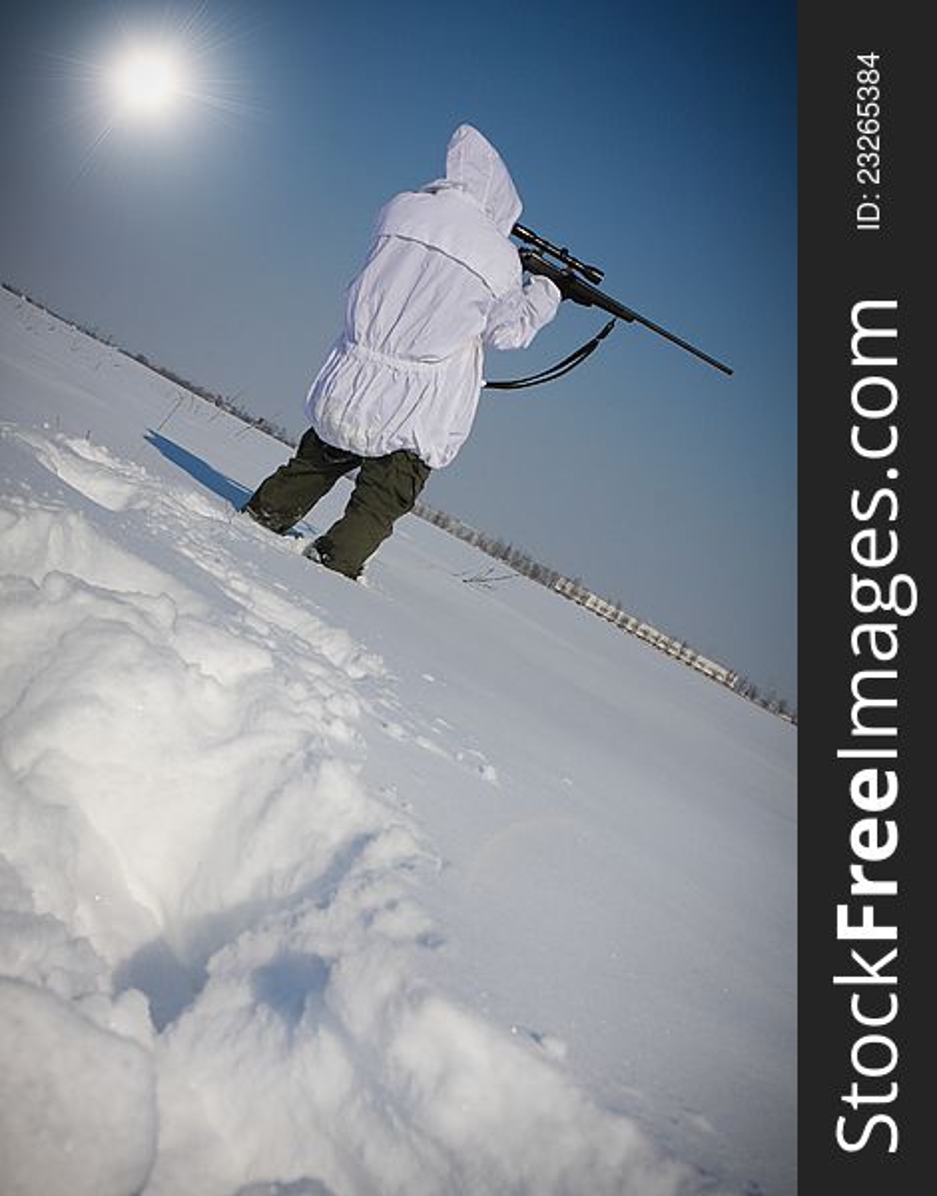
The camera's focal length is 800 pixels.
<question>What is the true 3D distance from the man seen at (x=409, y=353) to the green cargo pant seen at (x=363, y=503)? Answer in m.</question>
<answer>About 0.52 metres, straight-line.</answer>
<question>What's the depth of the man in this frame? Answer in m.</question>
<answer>About 2.64 metres from the camera.</answer>
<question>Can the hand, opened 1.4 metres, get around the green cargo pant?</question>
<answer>Yes.</answer>
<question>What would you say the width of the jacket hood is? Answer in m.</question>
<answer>Around 0.28 metres across.</answer>
